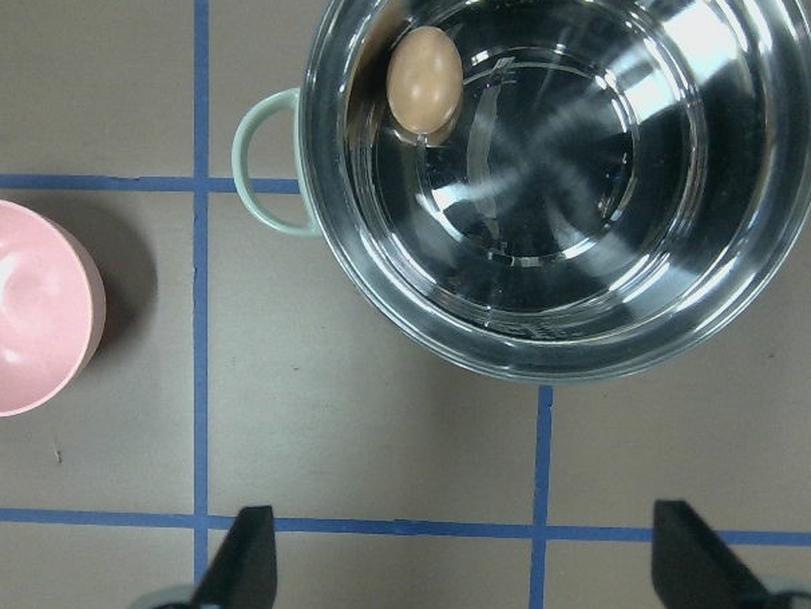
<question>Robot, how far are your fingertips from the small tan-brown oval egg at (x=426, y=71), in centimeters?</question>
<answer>Roughly 24.9 cm.</answer>
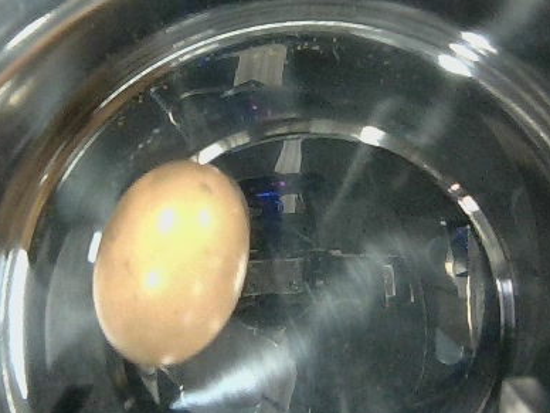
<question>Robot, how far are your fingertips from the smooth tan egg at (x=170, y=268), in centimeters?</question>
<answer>Roughly 4.6 cm.</answer>
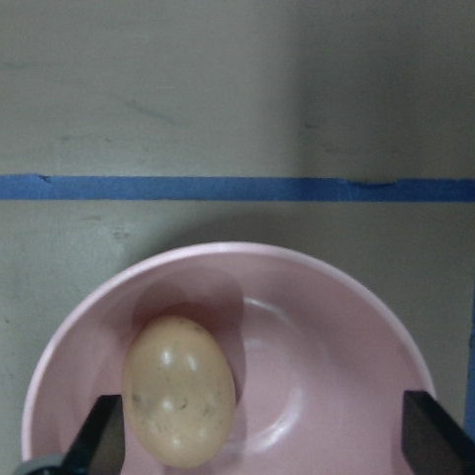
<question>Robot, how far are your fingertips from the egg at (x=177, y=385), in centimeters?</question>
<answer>Roughly 2.9 cm.</answer>
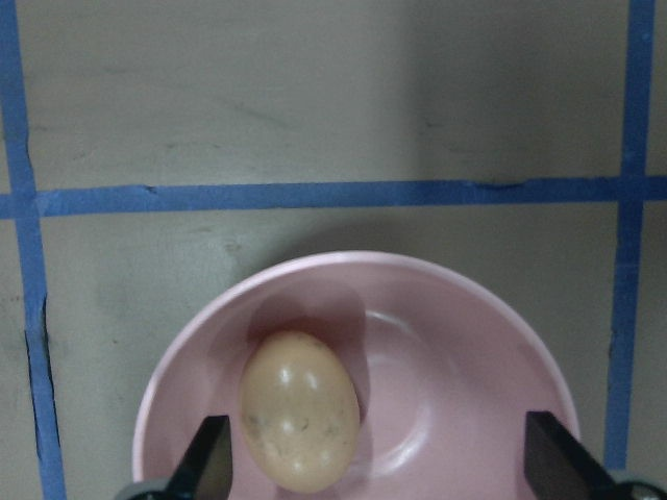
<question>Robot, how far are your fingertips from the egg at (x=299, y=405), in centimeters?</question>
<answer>Roughly 2.5 cm.</answer>
